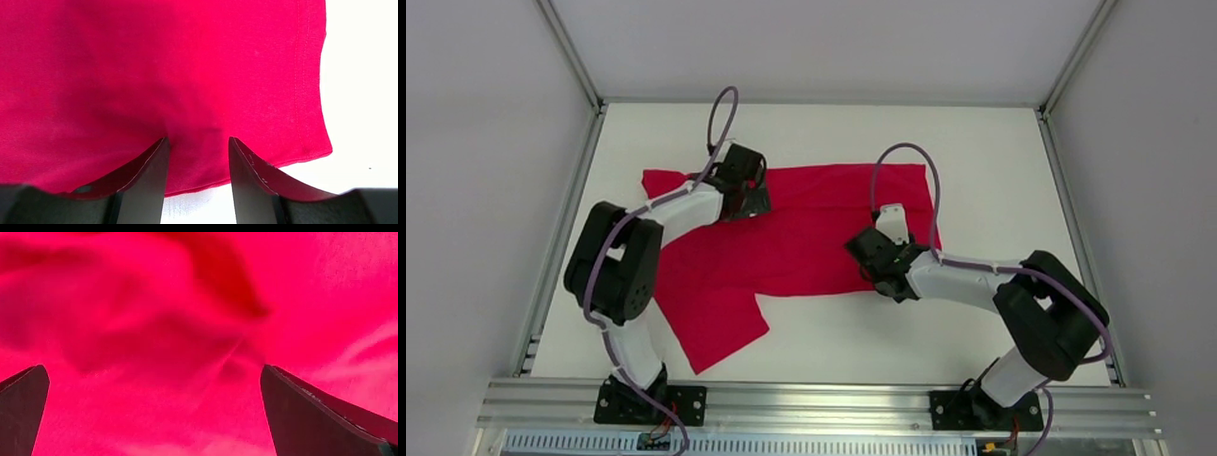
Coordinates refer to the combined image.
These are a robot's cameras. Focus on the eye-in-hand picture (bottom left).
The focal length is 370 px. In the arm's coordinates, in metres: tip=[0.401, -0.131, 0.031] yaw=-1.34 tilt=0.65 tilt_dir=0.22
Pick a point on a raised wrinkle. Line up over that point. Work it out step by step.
Raised wrinkle: pixel (137, 277)
Going straight down, the gripper lands at: (153, 359)
Error right in the image ~ -0.007 m
Error up in the image ~ 0.037 m
Image right, in the arm's axes = (cos(yaw), sin(yaw)) = (cos(-1.34), sin(-1.34)) = (0.229, -0.973)
Image up, in the arm's axes = (-sin(yaw), cos(yaw)) = (0.973, 0.229)
Move = error right * image right + error up * image up = -0.007 * (0.229, -0.973) + 0.037 * (0.973, 0.229) = (0.034, 0.015) m
Target = tip + move = (0.401, -0.131) + (0.034, 0.015) = (0.435, -0.116) m
Distance to move = sqrt(0.034**2 + 0.015**2) = 0.037 m
Lined up before moving (within 0.02 m)? 0.037 >= 0.02, so no
